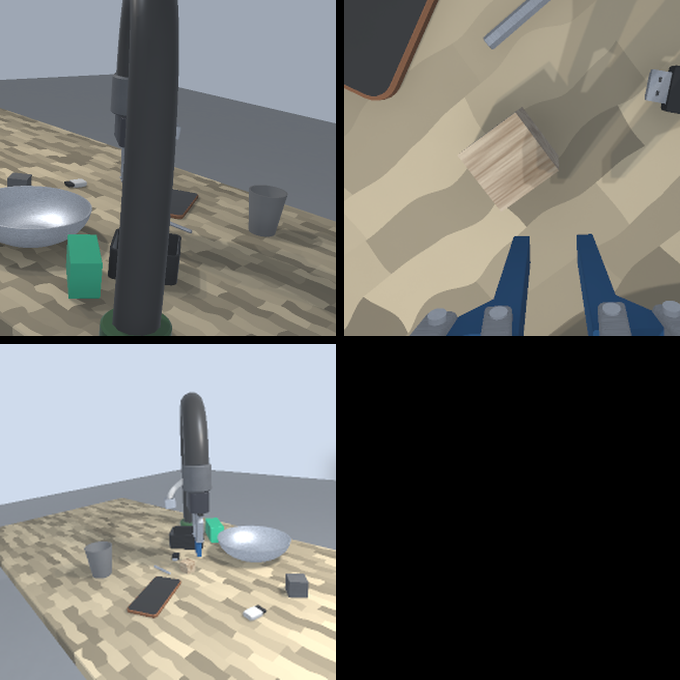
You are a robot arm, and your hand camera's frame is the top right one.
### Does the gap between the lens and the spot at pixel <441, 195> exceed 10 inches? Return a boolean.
False

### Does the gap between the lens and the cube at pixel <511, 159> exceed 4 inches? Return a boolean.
True

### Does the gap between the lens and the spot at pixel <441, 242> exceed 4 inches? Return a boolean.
True

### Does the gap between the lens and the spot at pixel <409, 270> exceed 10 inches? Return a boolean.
False

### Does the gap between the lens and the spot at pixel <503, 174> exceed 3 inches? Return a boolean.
True

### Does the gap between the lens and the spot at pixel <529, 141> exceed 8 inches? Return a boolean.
False

